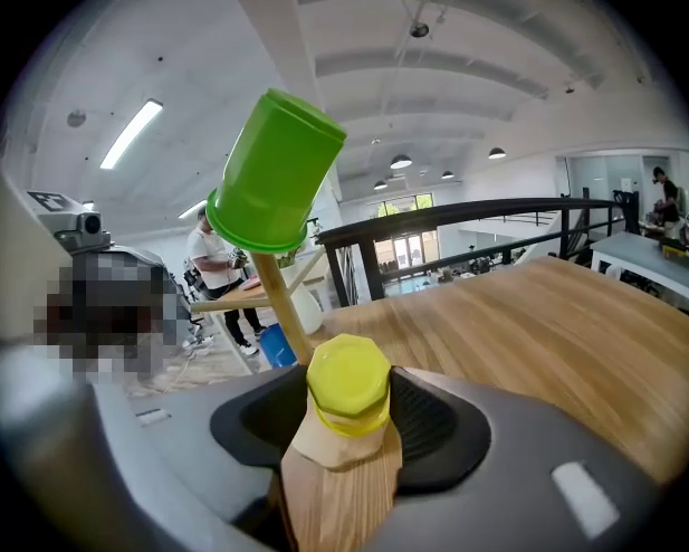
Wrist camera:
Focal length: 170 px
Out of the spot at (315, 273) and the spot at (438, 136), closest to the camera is the spot at (315, 273).
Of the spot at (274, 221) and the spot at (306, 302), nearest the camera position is the spot at (274, 221).
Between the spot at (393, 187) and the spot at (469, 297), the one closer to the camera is the spot at (469, 297).
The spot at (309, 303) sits 46.7 cm from the camera.
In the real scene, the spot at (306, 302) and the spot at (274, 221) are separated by 39.1 cm, point to point.
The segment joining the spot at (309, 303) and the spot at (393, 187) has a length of 715.5 cm.
